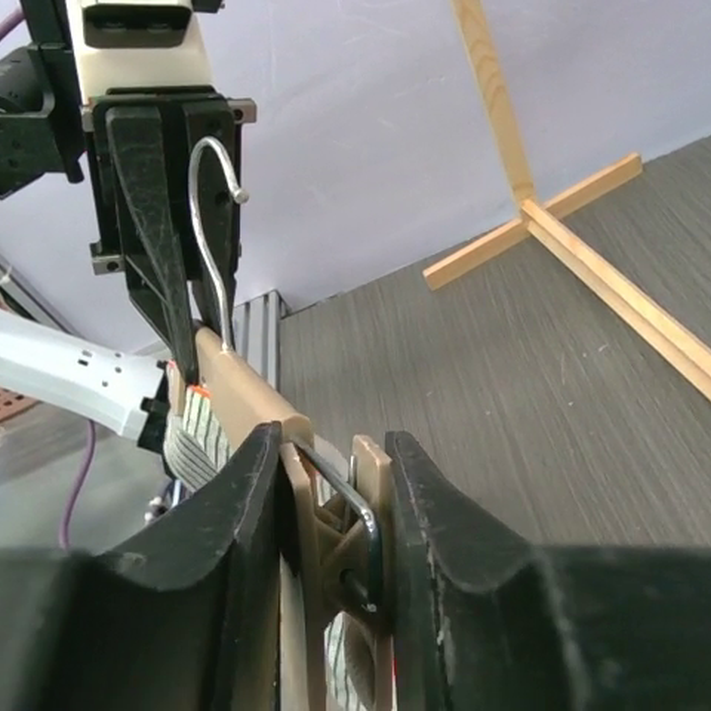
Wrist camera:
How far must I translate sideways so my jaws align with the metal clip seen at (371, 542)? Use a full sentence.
The lateral offset of the metal clip seen at (371, 542) from the gripper fingertips is 0.7cm right.

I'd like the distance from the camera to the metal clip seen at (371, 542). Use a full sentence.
The range from the camera to the metal clip seen at (371, 542) is 11.8cm.

